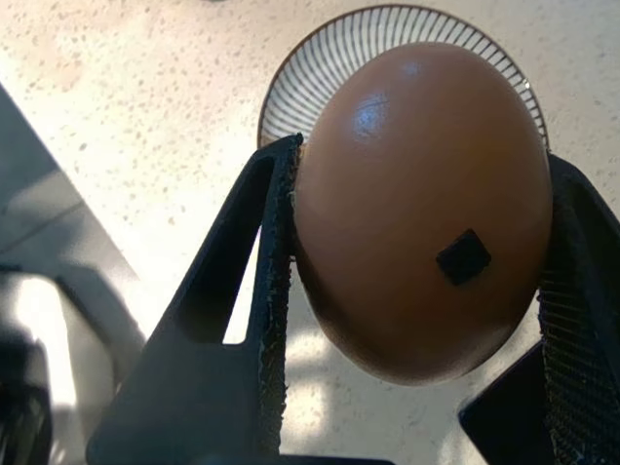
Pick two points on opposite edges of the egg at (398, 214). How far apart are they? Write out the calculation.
Physical span ~ 4.4 cm
Opposite edges: (295, 222), (552, 204)
Span in the image = sqrt((552 - 295)**2 + (222 - 204)**2) = 258 px
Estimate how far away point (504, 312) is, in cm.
10.5
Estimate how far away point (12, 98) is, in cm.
34.3
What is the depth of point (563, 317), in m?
0.100
